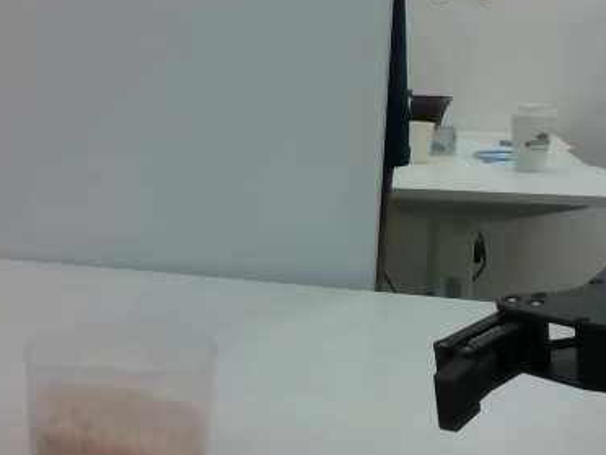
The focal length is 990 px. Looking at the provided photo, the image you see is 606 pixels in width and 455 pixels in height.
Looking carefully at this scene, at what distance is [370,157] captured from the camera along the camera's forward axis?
75.1 cm

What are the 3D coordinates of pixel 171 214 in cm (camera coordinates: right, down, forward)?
(-10.4, -1.0, 78.3)

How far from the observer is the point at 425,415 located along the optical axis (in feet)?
1.68

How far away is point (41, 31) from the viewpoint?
76.8 centimetres

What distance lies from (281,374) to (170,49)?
0.993ft

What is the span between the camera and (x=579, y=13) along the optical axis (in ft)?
6.12

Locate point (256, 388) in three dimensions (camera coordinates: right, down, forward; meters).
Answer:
(-0.025, 0.088, 0.541)

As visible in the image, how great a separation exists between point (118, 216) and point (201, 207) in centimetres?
6.9

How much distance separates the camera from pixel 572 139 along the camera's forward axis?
6.265ft

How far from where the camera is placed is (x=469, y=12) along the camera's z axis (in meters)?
1.89

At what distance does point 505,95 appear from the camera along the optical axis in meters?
1.91

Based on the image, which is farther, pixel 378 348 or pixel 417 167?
pixel 417 167

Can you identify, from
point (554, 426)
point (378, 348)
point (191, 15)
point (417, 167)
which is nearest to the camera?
point (554, 426)

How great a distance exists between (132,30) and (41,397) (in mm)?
467

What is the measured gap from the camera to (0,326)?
638 mm

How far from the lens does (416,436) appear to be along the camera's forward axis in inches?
19.08

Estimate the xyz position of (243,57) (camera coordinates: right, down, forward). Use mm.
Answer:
(-45, -128, 748)

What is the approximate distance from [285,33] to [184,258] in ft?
0.64

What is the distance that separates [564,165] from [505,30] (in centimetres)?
38.5

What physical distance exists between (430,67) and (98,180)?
4.059 ft

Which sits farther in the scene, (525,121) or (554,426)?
(525,121)

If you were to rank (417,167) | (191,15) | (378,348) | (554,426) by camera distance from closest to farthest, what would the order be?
(554,426) → (378,348) → (191,15) → (417,167)

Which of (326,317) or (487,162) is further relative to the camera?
(487,162)
